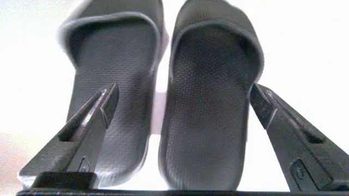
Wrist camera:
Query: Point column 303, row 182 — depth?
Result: 8.0 centimetres
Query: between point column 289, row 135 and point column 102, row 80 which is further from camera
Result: point column 102, row 80
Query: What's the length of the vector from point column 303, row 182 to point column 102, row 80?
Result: 15.0 centimetres
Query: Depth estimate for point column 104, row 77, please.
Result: 15.4 centimetres
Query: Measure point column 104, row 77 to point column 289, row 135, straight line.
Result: 13.9 centimetres
